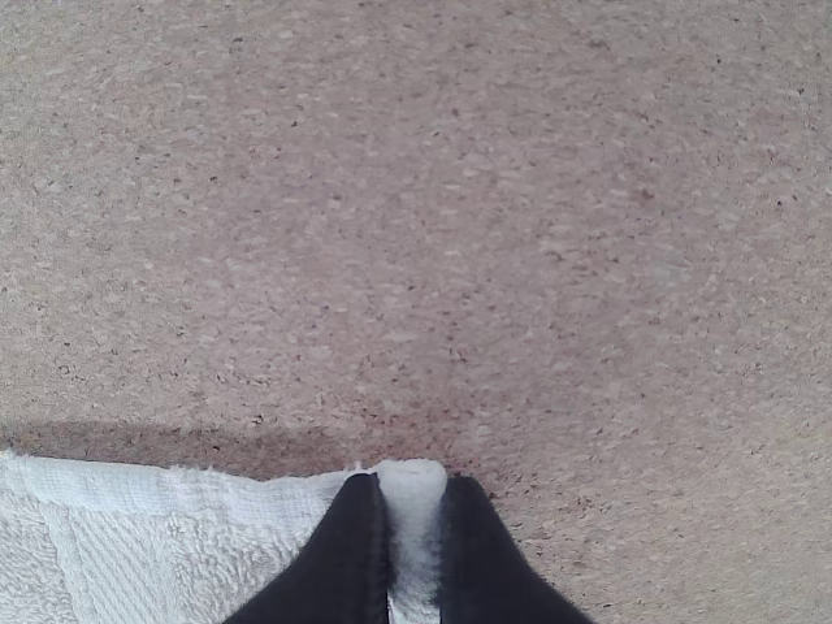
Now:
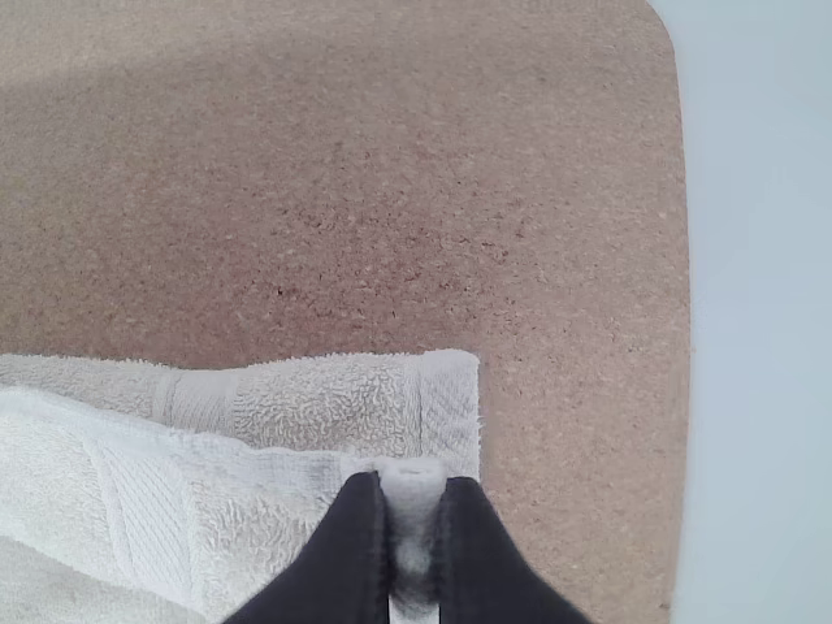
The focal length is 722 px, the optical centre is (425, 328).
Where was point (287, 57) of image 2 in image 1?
[73, 194]
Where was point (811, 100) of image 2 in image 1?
out of view
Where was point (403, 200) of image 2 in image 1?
hidden
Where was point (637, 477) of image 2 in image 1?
out of view
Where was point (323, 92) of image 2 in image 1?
[149, 278]
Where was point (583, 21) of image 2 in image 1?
[736, 32]
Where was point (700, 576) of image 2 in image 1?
out of view
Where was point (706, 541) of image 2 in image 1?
out of view
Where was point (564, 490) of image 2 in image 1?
out of view
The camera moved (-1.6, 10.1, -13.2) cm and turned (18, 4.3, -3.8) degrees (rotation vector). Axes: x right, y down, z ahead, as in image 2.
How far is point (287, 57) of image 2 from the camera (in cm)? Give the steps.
Match in image 1: (73, 194)
Lens distortion: too large to triangulate
Depth by eye ≈ 23.2 cm
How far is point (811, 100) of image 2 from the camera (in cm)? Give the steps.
Match in image 1: out of view, so can't triangulate
Depth by eye ≈ 23.3 cm
